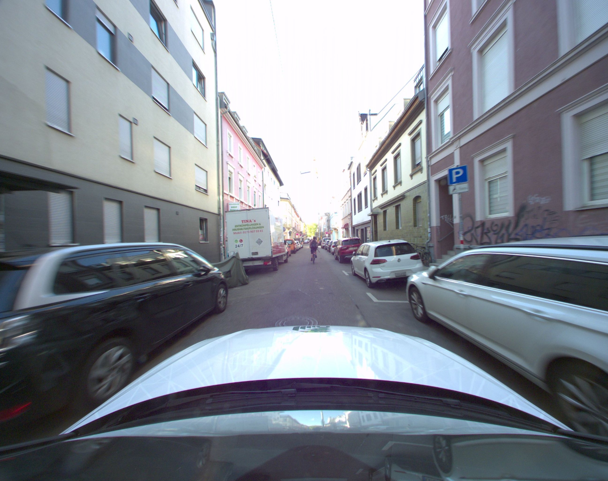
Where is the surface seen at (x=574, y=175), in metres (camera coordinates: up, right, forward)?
(1.36, 5.75, 4.91)

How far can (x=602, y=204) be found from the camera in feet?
14.4

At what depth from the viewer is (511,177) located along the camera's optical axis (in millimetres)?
6339

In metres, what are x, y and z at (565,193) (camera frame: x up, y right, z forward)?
(0.99, 5.66, 5.01)

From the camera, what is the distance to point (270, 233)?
11.0 metres

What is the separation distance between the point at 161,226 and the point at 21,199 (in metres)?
4.55

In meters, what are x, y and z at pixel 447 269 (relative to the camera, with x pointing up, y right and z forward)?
(-0.45, 2.11, 3.44)

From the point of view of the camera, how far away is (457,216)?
28.6ft

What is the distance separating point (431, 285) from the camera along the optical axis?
374 centimetres

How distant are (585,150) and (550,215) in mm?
1419

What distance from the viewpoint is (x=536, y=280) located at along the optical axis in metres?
2.06

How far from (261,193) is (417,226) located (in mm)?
20133

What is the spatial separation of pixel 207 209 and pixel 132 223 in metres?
5.90

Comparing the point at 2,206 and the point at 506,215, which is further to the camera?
the point at 506,215

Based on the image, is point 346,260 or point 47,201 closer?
point 47,201

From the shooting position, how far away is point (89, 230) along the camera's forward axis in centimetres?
637

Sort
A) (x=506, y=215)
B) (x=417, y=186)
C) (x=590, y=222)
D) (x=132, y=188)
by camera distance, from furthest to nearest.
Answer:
(x=417, y=186)
(x=132, y=188)
(x=506, y=215)
(x=590, y=222)

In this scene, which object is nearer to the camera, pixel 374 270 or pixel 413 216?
pixel 374 270

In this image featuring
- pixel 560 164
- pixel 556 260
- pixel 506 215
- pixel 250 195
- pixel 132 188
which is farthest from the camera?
pixel 250 195

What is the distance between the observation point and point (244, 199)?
2129 centimetres

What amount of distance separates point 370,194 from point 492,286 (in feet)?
65.0

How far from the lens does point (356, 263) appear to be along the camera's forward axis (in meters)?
8.97

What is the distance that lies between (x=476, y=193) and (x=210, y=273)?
8.57 meters
